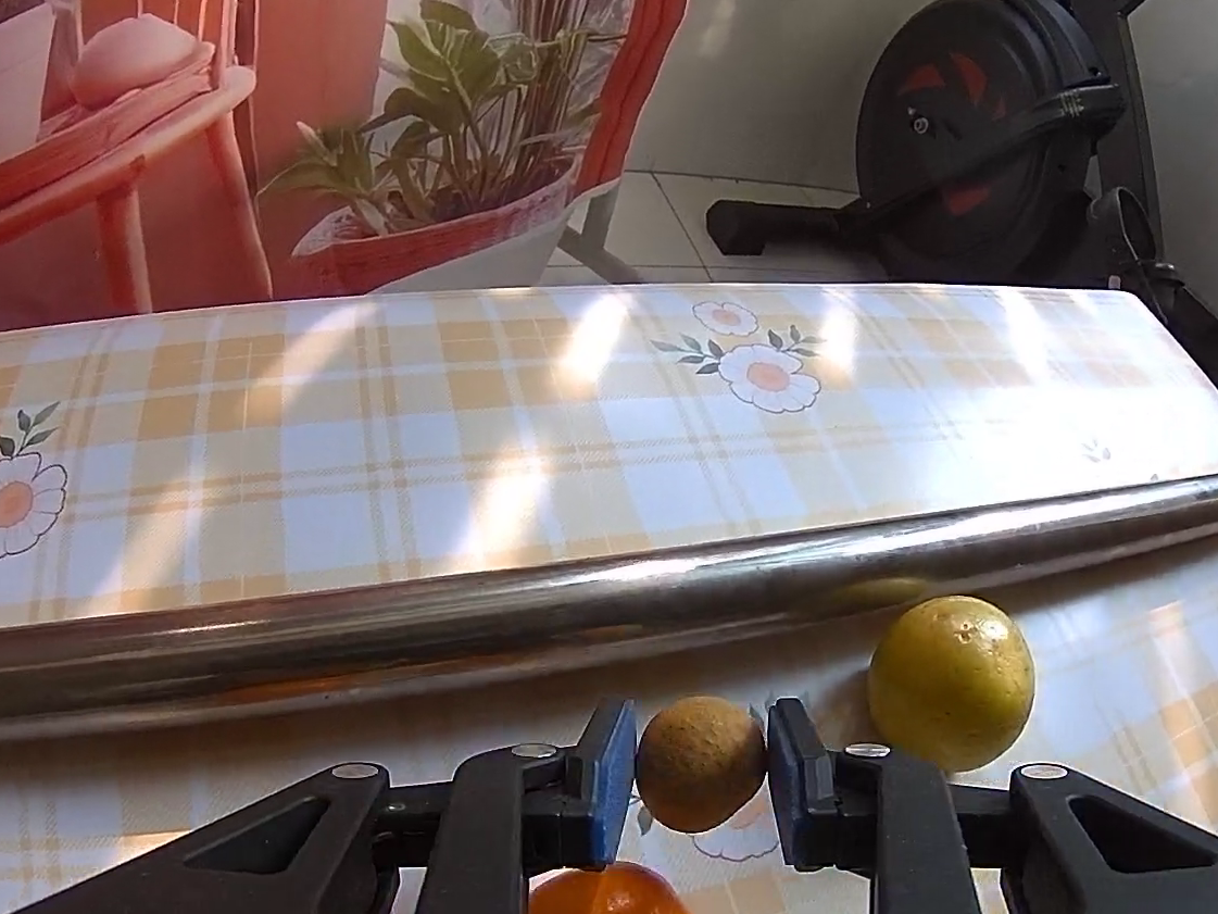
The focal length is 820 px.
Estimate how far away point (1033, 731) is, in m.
0.23
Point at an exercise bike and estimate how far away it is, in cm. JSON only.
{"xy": [992, 113], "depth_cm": 95.9}
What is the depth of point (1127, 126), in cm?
80.6
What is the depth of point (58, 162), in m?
0.33
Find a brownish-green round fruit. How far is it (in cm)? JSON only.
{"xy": [950, 672], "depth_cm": 19.5}
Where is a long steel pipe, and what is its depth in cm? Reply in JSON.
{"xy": [316, 648], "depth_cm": 16.3}
